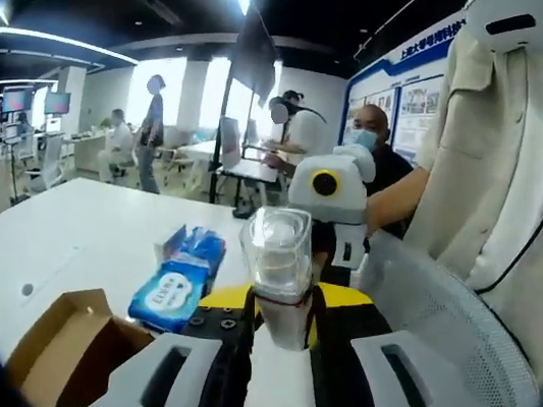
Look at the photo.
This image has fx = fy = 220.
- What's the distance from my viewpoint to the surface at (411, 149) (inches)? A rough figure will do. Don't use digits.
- seventy-three inches
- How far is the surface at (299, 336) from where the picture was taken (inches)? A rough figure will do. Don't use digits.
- four inches
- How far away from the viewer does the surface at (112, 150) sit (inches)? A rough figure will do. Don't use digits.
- ninety-four inches
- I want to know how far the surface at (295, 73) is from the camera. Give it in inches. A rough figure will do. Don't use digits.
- one hundred fifty-six inches
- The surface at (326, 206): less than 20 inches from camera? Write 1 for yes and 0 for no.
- 1
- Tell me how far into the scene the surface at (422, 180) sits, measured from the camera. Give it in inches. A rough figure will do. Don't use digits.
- eleven inches
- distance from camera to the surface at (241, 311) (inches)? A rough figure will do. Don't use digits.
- three inches
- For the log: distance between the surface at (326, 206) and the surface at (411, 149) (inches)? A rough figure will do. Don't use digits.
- eighty-nine inches
